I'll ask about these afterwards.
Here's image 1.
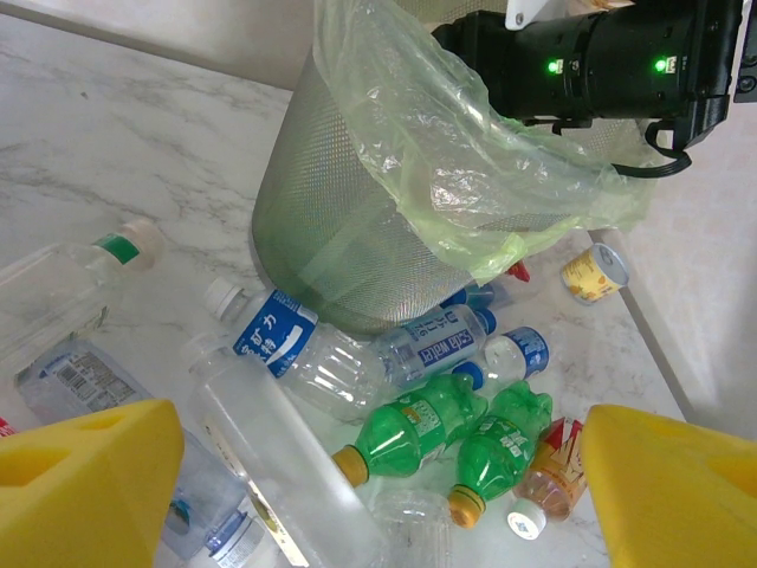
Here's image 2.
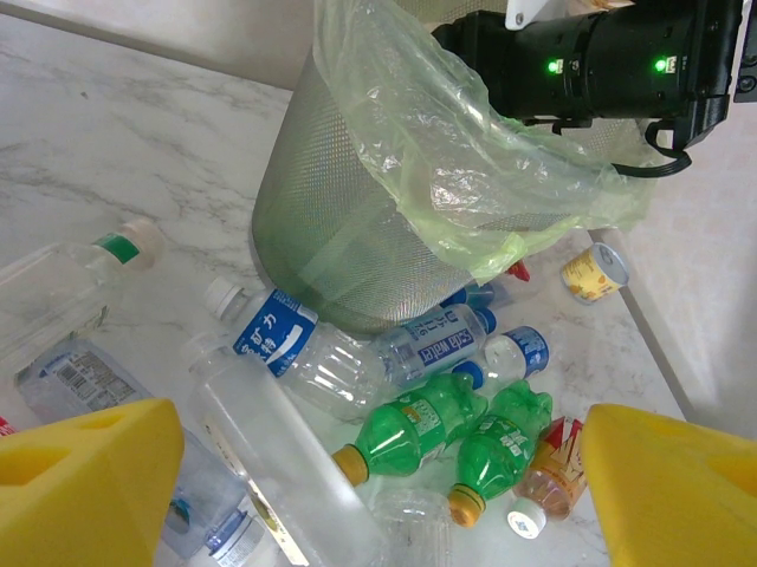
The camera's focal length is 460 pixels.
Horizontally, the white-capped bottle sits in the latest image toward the left.
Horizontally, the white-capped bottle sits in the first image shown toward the left.
